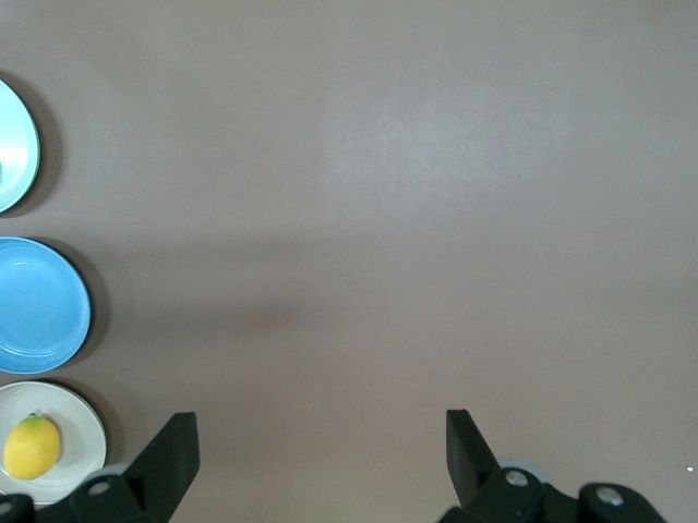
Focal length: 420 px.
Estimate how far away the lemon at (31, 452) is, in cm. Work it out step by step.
Real size ≈ 8.7 cm
Endpoints: (31, 414), (31, 478)
Size in the image = 478 - 414 = 64 px
Distance from the camera = focal length × real size / size in the image = 420 × 8.7 / 64 = 57.1 cm
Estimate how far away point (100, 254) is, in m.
0.599
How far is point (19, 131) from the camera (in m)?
0.565
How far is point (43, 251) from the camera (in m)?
0.579
